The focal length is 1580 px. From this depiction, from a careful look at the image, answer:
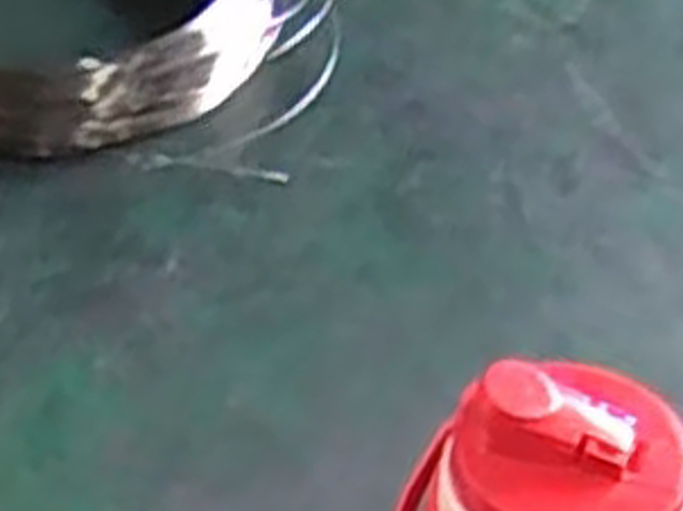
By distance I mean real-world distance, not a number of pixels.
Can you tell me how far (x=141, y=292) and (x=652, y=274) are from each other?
371 millimetres

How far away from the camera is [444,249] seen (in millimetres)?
1185

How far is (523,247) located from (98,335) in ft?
1.080

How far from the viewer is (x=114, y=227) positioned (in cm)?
116.0

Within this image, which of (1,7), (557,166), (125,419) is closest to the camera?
(125,419)

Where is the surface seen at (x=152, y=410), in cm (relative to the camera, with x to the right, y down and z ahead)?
(-12.2, 10.0, 101.7)

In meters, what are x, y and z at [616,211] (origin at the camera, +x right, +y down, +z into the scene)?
(0.205, -0.033, 1.206)

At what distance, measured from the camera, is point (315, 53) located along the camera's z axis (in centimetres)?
129.2

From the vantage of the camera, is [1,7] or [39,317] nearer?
[39,317]

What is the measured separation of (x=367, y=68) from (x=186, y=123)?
0.164 metres

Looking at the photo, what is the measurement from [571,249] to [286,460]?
299 mm

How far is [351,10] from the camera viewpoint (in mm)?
1371

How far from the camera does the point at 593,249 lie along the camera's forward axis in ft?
3.883

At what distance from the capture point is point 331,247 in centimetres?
119.3

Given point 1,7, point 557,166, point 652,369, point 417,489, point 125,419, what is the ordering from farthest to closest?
point 1,7
point 557,166
point 652,369
point 125,419
point 417,489

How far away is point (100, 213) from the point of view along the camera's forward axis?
1.167 meters

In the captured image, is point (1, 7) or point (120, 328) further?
point (1, 7)

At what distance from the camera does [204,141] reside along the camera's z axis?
1.230 meters

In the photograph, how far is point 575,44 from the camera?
142.1 cm

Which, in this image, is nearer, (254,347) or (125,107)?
(254,347)

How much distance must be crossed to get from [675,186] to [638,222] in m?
0.056

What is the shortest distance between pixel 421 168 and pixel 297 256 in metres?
0.135

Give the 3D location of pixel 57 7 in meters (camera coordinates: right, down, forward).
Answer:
(-0.257, -0.224, 1.424)
